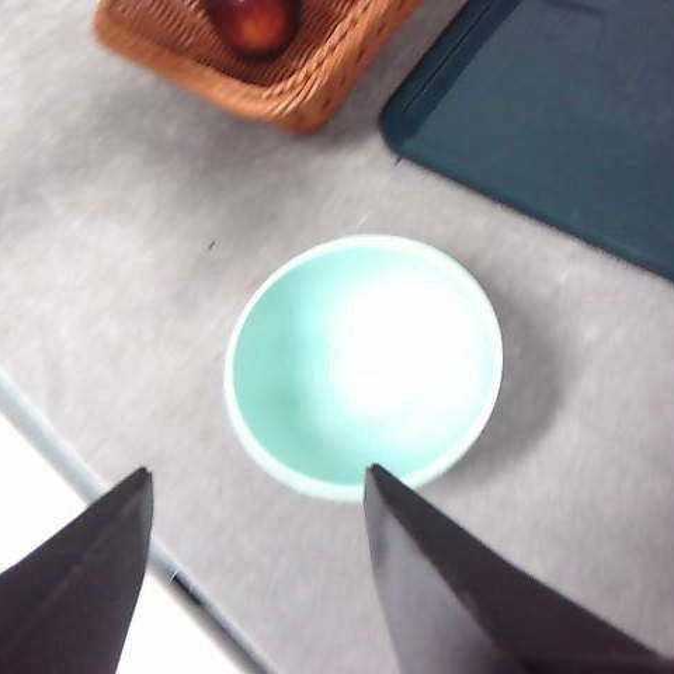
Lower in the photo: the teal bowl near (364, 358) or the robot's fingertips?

the robot's fingertips

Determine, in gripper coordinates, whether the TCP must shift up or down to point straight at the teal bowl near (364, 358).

down

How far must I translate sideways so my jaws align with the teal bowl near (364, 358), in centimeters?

right 5.7 cm

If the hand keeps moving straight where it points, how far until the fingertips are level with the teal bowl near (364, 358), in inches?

approximately 7.9 in

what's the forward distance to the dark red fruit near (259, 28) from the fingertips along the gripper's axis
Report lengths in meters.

approximately 0.328 m

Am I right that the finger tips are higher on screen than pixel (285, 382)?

no

